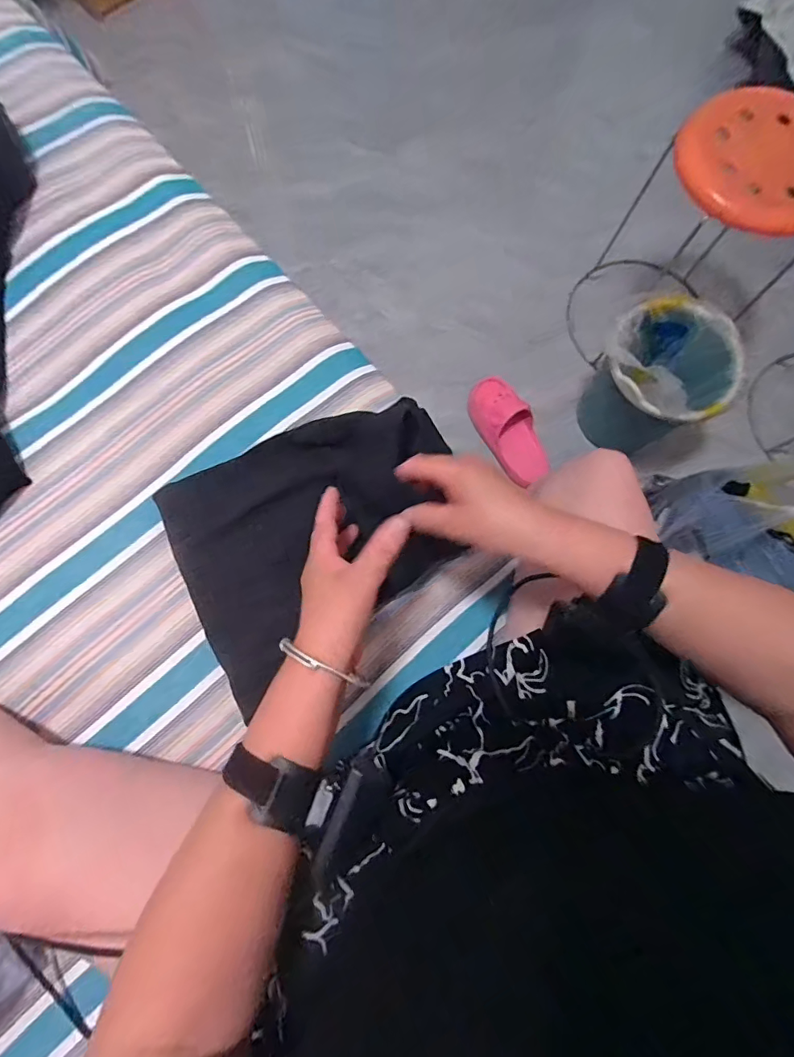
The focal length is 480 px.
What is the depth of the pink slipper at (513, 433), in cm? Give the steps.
Edge pixels: (477, 383), (543, 478)
Actual span parallel to the image plane ≈ 25.6 cm
Apparent span = √((543 - 477)² + (478 - 383)²) = 116 px
Depth = focal length × actual span / apparent span = 480 × 25.6 / 116 = 105.9 cm
